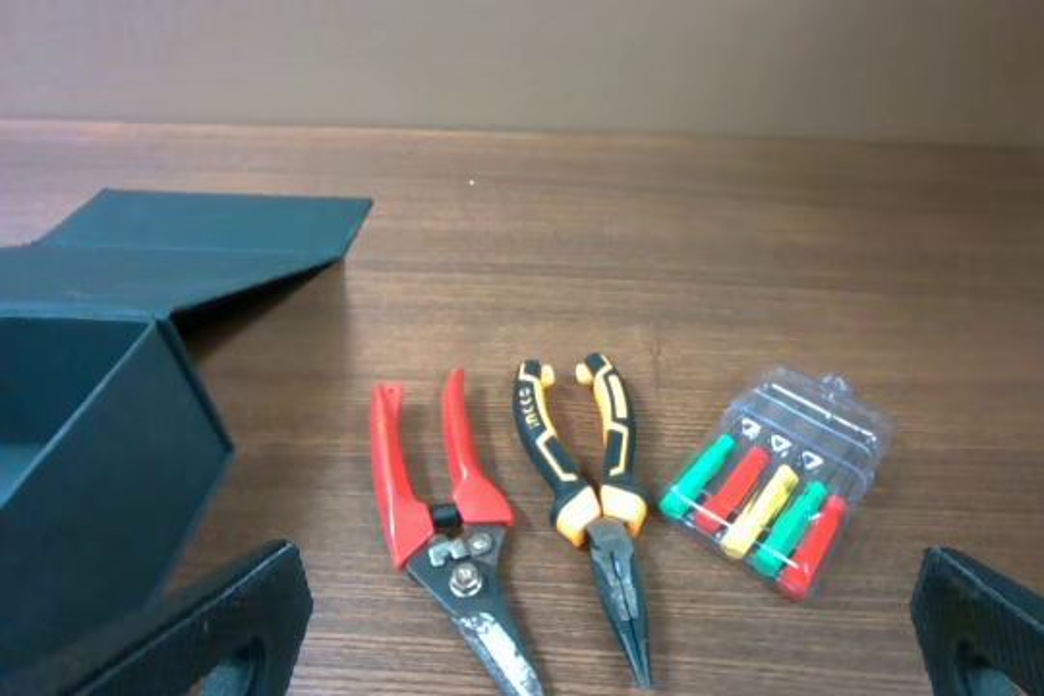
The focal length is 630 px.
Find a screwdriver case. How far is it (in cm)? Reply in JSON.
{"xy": [762, 495], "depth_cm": 27.7}
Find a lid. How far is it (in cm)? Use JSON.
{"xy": [151, 252], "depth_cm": 40.6}
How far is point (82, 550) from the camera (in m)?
0.202
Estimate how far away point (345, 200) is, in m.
0.473
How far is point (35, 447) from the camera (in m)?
0.284
